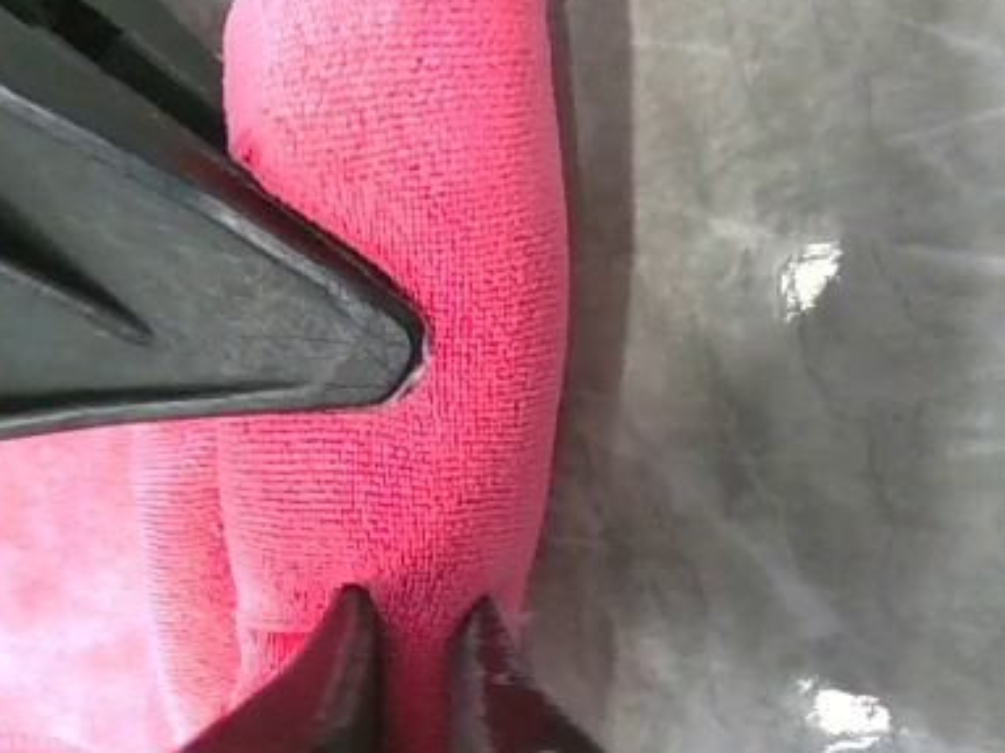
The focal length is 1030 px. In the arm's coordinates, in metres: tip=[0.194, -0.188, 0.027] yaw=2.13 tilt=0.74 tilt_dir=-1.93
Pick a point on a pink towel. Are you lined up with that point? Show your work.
Pink towel: pixel (415, 59)
Spot straight below the gripper: (499, 564)
Offset right in the picture ~ 0.004 m
Offset up in the picture ~ 0.074 m
Picture right, in the arm's axes = (cos(yaw), sin(yaw)) = (cos(2.13), sin(2.13)) = (-0.531, 0.848)
Picture up, in the arm's axes = (-sin(yaw), cos(yaw)) = (-0.848, -0.531)
Move = offset right * picture right + offset up * picture up = 0.004 * (-0.531, 0.848) + 0.074 * (-0.848, -0.531) = (-0.065, -0.036) m
New position = tip + move = (0.194, -0.188) + (-0.065, -0.036) = (0.129, -0.224) m
Length of the move = sqrt((-0.065)**2 + (-0.036)**2) = 0.074 m
Lined up (within 0.02 m)? 0.074 >= 0.02, so no
